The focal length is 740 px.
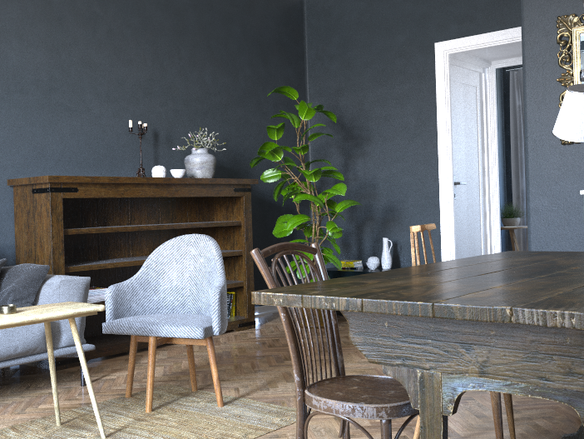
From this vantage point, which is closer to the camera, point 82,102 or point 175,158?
point 82,102

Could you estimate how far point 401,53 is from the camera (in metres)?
6.49

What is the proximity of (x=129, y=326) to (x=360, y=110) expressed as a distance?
12.7 feet

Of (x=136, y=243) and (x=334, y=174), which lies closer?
(x=136, y=243)

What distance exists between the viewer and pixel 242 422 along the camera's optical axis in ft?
10.5

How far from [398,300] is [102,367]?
3.26 m

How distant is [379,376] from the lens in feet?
7.50

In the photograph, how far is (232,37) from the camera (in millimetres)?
6287

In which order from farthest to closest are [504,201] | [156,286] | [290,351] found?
[504,201]
[156,286]
[290,351]

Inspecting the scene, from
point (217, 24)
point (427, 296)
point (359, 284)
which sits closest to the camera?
point (427, 296)

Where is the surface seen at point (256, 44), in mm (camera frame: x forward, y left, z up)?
(6538, 316, 1553)

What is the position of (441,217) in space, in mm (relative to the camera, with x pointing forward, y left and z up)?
(6268, -1247, 22)

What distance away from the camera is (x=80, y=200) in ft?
16.3

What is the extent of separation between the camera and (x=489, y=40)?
597 centimetres

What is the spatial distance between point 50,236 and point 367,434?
293 cm

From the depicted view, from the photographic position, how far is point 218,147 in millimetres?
6124

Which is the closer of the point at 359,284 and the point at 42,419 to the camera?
the point at 359,284

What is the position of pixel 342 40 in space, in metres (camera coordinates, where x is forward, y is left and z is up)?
(6.86, -0.46, 1.66)

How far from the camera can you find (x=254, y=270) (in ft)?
21.2

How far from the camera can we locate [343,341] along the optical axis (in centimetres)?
515

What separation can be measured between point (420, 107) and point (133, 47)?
250 cm

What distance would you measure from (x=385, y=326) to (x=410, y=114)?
490 cm

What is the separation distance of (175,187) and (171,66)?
3.71 feet
